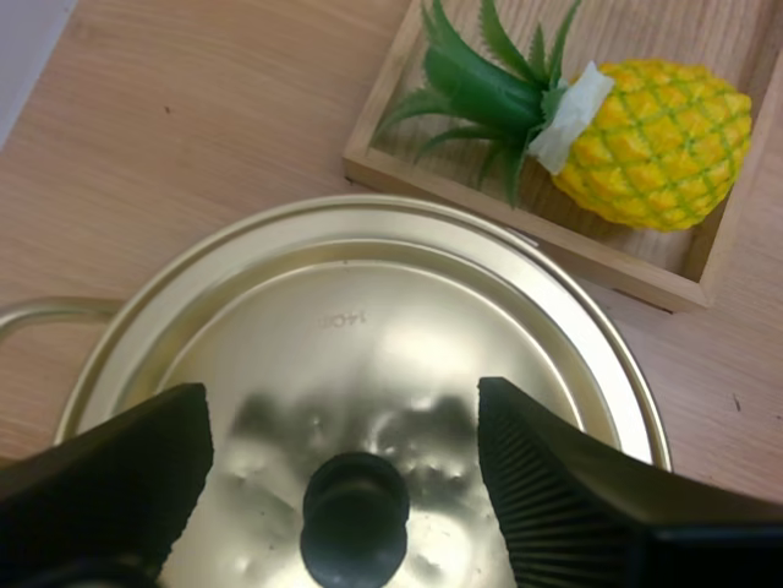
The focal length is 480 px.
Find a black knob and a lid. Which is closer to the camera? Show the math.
Black knob: at (355, 515), depth ≈ 10.4 cm
Lid: at (367, 368), depth ≈ 13.6 cm
Compare the depths: 10.4 < 13.6
Closer: black knob
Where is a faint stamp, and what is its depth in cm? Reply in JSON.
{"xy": [340, 321], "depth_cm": 13.8}
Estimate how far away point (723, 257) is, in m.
0.192
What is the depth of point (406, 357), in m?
0.137
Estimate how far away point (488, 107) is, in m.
0.162
